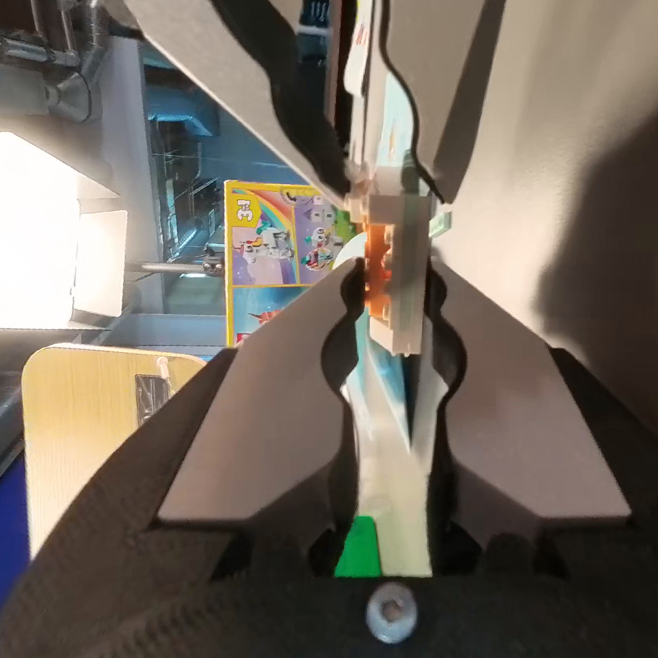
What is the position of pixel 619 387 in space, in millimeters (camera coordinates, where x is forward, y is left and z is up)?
(86, -61, -12)

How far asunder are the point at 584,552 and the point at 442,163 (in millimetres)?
82

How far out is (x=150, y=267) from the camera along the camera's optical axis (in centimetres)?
83.5

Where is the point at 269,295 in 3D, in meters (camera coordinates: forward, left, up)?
(0.500, 0.059, 0.039)

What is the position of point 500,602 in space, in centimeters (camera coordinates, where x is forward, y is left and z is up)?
(5.0, -2.0, -3.1)

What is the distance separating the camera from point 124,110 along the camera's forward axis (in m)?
4.769

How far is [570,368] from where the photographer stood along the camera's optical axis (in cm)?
8.4

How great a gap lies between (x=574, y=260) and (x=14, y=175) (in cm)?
66.4

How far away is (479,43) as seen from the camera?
76mm

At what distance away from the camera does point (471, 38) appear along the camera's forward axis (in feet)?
0.242

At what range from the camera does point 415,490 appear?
9.76 inches

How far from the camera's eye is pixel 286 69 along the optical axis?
0.316 ft

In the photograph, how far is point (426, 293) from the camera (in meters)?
0.125

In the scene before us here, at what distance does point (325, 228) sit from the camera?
48.0cm
